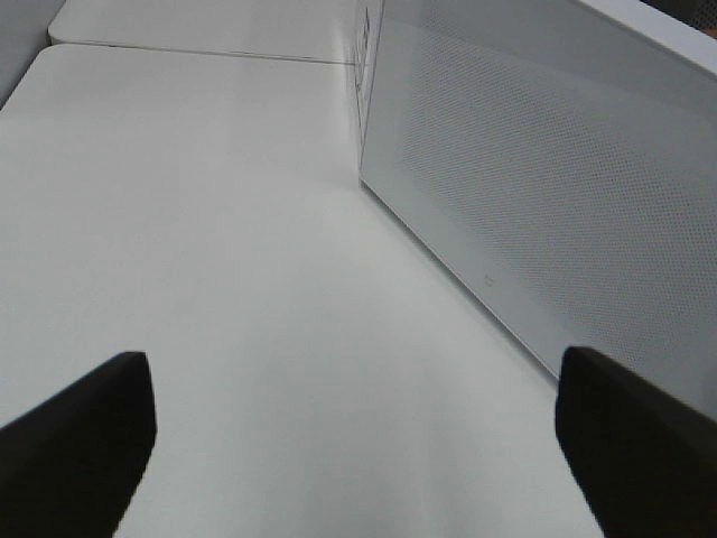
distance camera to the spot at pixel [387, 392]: 394 millimeters
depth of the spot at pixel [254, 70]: 669 millimeters
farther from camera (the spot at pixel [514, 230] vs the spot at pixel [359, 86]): the spot at pixel [359, 86]
